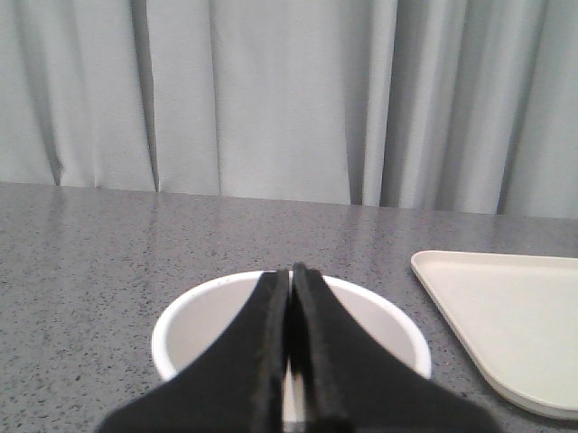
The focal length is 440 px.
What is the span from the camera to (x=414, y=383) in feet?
0.219

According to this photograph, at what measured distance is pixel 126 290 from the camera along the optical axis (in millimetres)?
354

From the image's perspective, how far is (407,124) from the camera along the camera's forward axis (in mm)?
641

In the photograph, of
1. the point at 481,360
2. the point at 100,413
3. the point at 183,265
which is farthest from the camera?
the point at 183,265

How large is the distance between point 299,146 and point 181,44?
0.204 meters

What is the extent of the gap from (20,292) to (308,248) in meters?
0.259

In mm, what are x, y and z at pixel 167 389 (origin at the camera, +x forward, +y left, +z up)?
(64, 18, -28)

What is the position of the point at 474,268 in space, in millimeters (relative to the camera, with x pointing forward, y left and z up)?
(436, -181, -70)

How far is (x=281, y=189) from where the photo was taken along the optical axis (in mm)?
639

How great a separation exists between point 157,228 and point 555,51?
586 mm

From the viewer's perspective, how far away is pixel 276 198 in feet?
2.105

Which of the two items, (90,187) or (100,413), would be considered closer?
(100,413)

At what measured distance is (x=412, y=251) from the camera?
0.477 m

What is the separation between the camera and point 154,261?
1.351 ft

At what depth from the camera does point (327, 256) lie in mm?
448

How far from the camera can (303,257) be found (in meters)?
0.442

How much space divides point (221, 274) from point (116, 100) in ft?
1.080

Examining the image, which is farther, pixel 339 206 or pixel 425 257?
pixel 339 206

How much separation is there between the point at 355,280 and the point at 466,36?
1.356 ft

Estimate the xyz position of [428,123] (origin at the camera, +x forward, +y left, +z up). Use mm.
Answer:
(621, -194, 103)

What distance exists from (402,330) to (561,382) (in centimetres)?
17.7

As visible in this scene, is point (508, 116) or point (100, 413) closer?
point (100, 413)

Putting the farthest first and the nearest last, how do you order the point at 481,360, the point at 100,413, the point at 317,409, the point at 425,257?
the point at 425,257 > the point at 481,360 > the point at 100,413 > the point at 317,409
